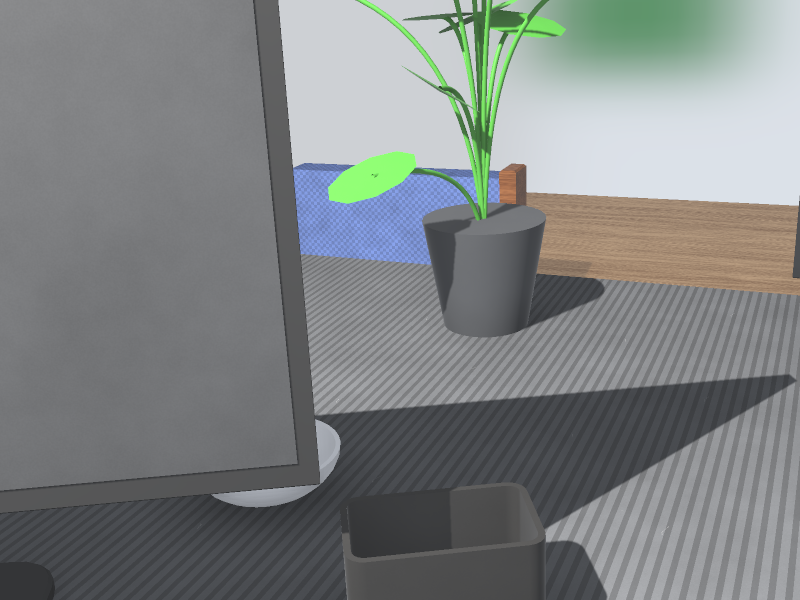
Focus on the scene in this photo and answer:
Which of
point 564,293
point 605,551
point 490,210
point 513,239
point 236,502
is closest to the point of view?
point 605,551

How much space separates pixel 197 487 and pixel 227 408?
0.132 ft

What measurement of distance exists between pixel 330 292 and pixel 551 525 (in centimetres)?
44.8

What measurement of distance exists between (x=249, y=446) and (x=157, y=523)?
18.5 cm

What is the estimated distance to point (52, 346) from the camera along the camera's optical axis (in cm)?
39.3

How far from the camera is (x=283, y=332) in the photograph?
40.0 cm

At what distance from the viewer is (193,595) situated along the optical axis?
50.3 cm

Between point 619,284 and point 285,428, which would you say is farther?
point 619,284

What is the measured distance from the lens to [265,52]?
36.4cm

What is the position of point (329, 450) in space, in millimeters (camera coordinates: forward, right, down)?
(608, -44, 94)

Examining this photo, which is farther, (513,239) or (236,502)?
(513,239)

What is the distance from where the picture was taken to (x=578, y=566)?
0.510 m

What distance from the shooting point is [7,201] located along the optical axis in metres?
0.372

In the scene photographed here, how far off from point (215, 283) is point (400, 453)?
0.907ft

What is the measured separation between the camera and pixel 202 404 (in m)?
0.408

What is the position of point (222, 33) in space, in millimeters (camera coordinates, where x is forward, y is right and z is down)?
(359, -66, -98)

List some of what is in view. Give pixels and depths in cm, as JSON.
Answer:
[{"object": "bin", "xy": [444, 530], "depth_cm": 49.1}]

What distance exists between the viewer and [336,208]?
2757 millimetres
